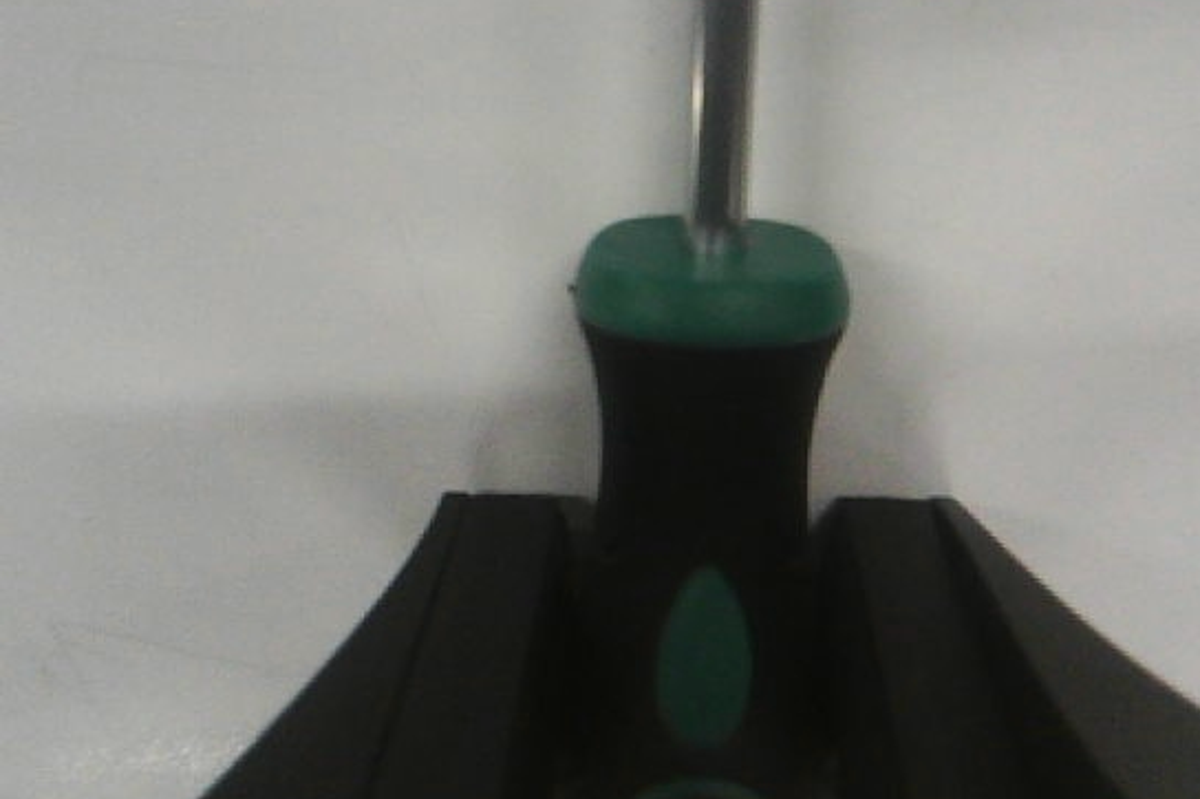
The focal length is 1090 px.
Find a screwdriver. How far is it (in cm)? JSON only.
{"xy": [713, 312], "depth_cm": 9.0}
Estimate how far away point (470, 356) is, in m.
0.120
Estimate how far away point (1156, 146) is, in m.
0.116
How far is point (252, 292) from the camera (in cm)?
12.6
